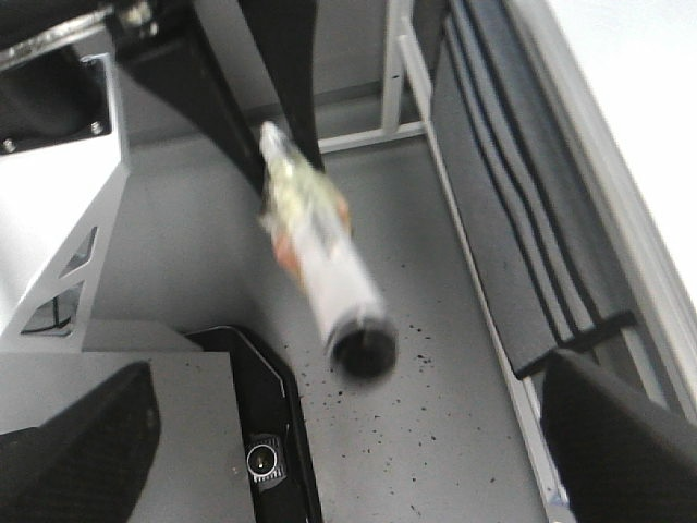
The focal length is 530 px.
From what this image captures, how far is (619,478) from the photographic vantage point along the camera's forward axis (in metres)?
0.089

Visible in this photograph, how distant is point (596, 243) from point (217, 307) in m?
0.885

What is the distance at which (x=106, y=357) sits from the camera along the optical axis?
608 mm

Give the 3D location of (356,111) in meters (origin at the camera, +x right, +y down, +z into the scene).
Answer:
(0.008, -0.313, 1.207)

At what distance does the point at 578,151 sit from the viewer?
0.339 metres

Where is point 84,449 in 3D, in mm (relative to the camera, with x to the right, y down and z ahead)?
(-42, 32, 85)

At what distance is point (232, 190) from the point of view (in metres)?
1.237

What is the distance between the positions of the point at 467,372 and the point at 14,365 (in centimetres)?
81.3

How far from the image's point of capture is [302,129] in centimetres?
18.1

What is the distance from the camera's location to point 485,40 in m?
0.515

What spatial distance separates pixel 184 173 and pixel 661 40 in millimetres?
1114

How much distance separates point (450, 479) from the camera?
1.006m

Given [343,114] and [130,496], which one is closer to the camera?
[130,496]

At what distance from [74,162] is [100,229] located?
6.2cm

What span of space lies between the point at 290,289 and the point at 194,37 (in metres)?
1.019

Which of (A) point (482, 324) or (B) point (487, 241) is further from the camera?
(A) point (482, 324)

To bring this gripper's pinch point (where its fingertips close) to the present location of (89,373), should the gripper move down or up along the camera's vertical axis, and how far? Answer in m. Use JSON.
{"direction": "down", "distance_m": 0.099}

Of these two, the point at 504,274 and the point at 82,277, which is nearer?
the point at 82,277

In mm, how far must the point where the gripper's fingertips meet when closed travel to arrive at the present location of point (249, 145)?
99

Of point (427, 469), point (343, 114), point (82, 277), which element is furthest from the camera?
point (343, 114)

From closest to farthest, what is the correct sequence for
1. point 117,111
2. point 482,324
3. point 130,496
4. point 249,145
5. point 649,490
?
point 649,490
point 130,496
point 249,145
point 117,111
point 482,324

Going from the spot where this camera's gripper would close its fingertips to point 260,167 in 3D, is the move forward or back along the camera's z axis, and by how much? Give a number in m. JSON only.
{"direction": "forward", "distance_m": 0.070}

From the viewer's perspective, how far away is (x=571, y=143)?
0.346 m

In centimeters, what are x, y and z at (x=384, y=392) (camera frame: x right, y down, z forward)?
(6.4, 28.5, 106.6)

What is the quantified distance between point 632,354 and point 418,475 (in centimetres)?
71.4

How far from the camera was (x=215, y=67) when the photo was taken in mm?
165

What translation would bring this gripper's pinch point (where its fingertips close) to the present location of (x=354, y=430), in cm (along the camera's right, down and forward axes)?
(0.2, 32.0, 92.3)
